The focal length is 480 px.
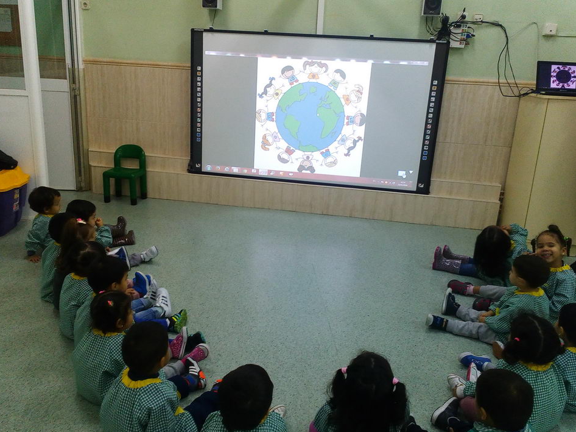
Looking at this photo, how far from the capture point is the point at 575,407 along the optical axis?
2105 mm

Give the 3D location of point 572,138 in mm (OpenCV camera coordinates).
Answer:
(2304, -631, 3897)

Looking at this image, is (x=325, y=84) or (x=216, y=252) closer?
(x=216, y=252)

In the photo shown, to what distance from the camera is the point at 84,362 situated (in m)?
1.97

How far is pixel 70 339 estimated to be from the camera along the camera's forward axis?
2.49 meters

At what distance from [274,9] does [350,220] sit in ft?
7.06

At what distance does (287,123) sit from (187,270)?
2.02m

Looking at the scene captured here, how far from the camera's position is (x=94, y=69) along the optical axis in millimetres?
4958

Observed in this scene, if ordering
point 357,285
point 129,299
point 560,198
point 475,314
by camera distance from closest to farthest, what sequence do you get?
point 129,299
point 475,314
point 357,285
point 560,198

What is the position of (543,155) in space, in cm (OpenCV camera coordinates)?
(212, -50, 401)

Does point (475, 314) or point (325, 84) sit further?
point (325, 84)

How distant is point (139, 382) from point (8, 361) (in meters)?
1.03

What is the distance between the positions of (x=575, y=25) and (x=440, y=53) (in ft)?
3.88

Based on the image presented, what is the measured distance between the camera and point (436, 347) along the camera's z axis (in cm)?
260

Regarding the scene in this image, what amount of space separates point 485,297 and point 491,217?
167 cm

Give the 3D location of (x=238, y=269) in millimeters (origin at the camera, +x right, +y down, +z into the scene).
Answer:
(-352, 380, 3460)

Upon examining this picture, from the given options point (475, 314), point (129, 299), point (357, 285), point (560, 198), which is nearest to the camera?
point (129, 299)

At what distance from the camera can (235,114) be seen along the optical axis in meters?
4.80

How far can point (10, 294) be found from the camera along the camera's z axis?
2914 mm

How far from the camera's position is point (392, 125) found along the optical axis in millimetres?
4588

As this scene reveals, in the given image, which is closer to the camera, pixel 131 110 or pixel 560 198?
pixel 560 198

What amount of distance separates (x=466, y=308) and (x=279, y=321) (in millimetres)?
1118

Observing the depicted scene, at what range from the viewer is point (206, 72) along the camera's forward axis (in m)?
4.71
